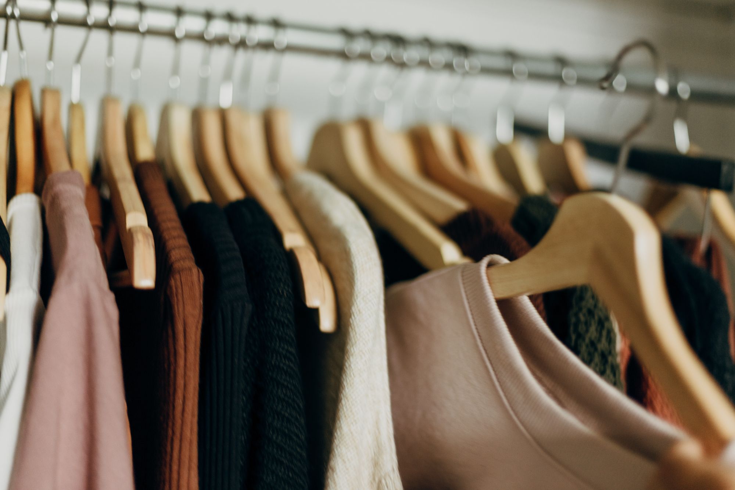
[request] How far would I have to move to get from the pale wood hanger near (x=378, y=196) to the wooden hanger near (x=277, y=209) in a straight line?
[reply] 11.0 cm
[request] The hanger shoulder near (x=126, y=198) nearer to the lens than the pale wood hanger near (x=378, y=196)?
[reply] yes
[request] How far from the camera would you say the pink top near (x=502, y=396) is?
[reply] 54.5 cm
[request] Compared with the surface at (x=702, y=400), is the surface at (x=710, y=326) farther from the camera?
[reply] yes
